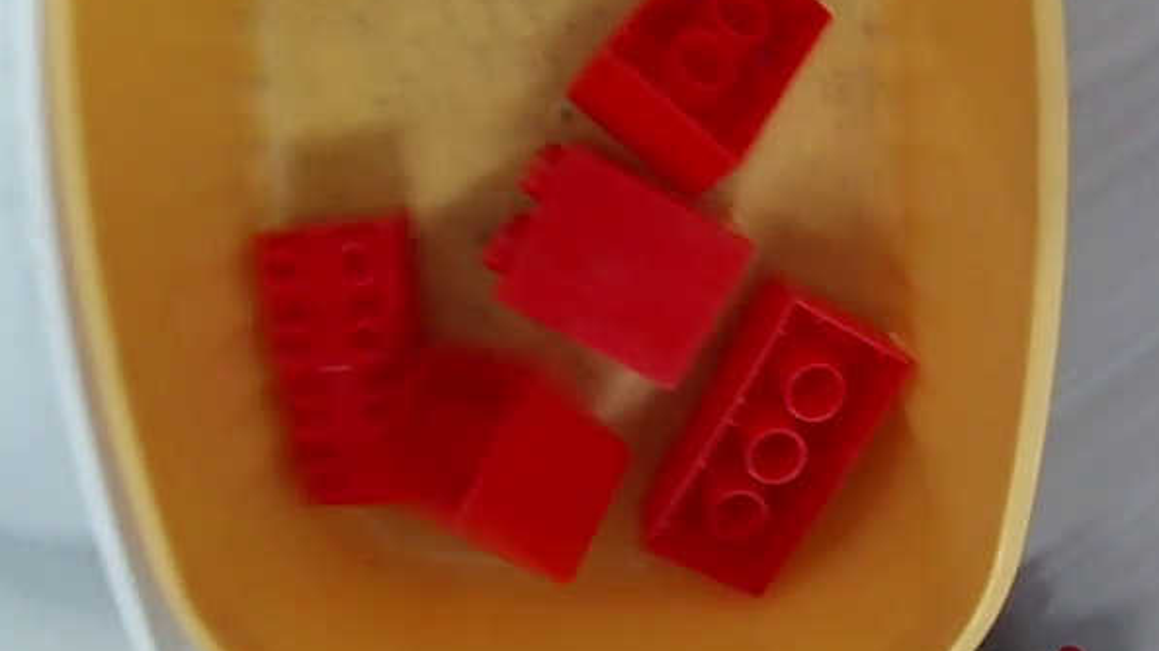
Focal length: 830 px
Let me know whether the red brick exceeds 9 centimeters in width.
(A) Yes (B) No

(B)

What's the depth to the yellow bin?
(A) 11.9 centimeters (B) 21.1 centimeters

(A)

how far is it the yellow bin at x=69, y=188 to the red brick at x=620, y=262
(A) 9.7 centimeters (B) 5.0 centimeters

(A)

